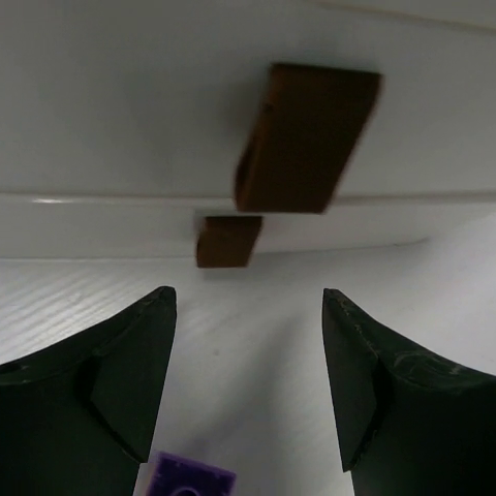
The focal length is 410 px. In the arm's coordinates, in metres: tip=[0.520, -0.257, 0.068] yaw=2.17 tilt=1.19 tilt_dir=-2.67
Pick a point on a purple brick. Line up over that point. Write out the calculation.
Purple brick: at (179, 475)
Spot straight below the gripper: (223, 313)
Error right in the picture ~ -0.019 m
Error up in the picture ~ -0.065 m
Picture right, in the arm's axes = (cos(yaw), sin(yaw)) = (cos(2.17), sin(2.17)) = (-0.564, 0.826)
Picture up, in the arm's axes = (-sin(yaw), cos(yaw)) = (-0.826, -0.564)
Move = error right * picture right + error up * picture up = -0.019 * (-0.564, 0.826) + (-0.065) * (-0.826, -0.564) = (0.064, 0.021) m
New position = tip + move = (0.520, -0.257) + (0.064, 0.021) = (0.584, -0.236) m
Distance to move = sqrt(0.064**2 + 0.021**2) = 0.067 m
Lined up before the move (within 0.02 m)? 0.067 >= 0.02, so no
